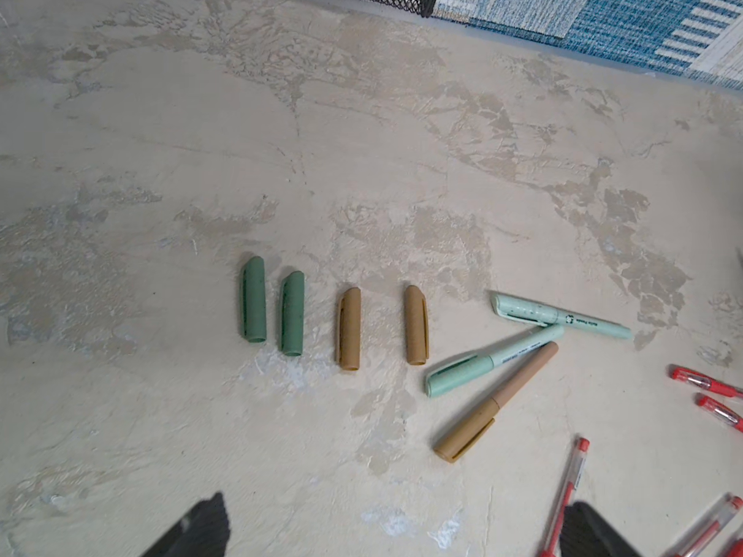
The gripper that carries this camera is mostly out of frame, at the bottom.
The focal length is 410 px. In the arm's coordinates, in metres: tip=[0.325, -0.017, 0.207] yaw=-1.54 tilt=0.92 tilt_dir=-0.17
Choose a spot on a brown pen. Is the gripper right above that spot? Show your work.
Brown pen: pixel (496, 400)
Going straight down, the gripper lands at: (310, 506)
Offset right in the picture ≈ 0.132 m
Offset up in the picture ≈ 0.066 m
Picture right, in the arm's axes = (cos(yaw), sin(yaw)) = (cos(-1.54), sin(-1.54)) = (0.031, -1.000)
Picture up, in the arm's axes = (-sin(yaw), cos(yaw)) = (1.000, 0.031)
Move = offset right × picture right + offset up × picture up = 0.132 × (0.031, -1.000) + 0.066 × (1.000, 0.031) = (0.070, -0.130) m
Goal = tip + move = (0.325, -0.017) + (0.070, -0.130) = (0.395, -0.147) m
Length of the move = √(0.070² + (-0.130)²) = 0.148 m
Lined up (within 0.02 m)? 0.148 ≥ 0.02, so no
